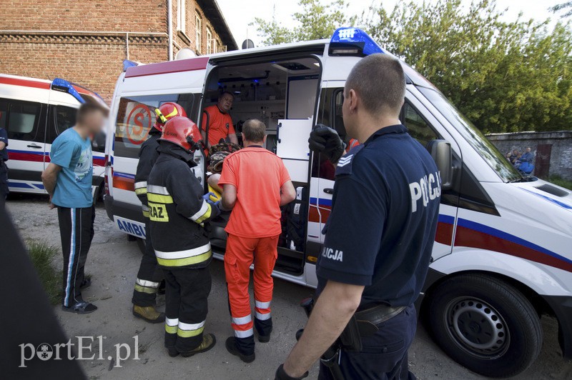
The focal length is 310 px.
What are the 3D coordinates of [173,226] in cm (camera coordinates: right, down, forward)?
(-88, 29, 243)

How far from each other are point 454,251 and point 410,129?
1046 mm

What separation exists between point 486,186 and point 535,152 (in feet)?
53.0

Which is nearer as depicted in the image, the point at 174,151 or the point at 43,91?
the point at 174,151

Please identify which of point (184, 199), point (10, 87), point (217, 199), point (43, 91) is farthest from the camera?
point (43, 91)

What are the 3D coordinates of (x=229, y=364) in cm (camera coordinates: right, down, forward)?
(-46, 143, 255)

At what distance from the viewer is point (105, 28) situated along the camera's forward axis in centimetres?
1011

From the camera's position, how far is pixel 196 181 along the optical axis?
242cm

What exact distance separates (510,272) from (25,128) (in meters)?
8.41

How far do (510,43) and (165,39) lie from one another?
1709 centimetres

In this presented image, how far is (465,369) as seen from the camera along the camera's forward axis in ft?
8.35

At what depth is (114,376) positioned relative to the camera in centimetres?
239

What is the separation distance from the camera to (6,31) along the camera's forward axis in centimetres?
1032

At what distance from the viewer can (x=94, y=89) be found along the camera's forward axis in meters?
10.3

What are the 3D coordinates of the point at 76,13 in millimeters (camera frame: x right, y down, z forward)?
(-6794, -5706, 10102)

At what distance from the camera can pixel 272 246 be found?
2686mm

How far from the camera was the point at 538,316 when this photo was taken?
2.28 m

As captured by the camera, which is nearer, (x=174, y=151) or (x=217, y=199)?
(x=174, y=151)

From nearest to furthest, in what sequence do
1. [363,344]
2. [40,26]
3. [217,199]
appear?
[363,344], [217,199], [40,26]

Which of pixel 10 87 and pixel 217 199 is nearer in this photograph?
pixel 10 87

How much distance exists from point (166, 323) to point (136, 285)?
0.75 metres

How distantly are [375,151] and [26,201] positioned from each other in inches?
360

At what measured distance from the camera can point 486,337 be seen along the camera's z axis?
240 centimetres
